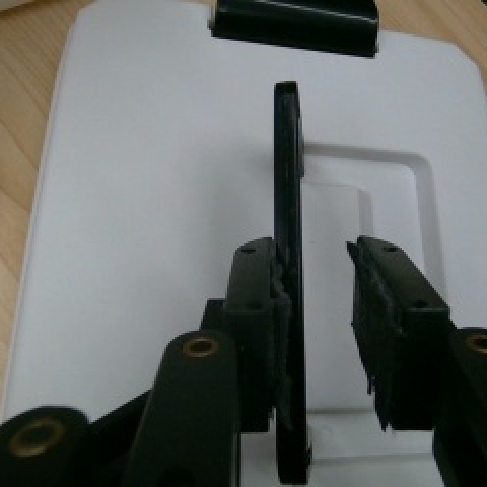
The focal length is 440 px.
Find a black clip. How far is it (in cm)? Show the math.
Location: (295, 27)
Edge pixels: (212, 29), (378, 29)
Apparent size = 378 - 212 = 166 px
Physical size ≈ 6.9 cm
Depth = focal length * physical size / apparent size = 440 * 6.9 / 166 = 18.3 cm
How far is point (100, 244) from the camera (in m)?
0.144
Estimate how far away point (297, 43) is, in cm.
18.3
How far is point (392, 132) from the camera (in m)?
0.181
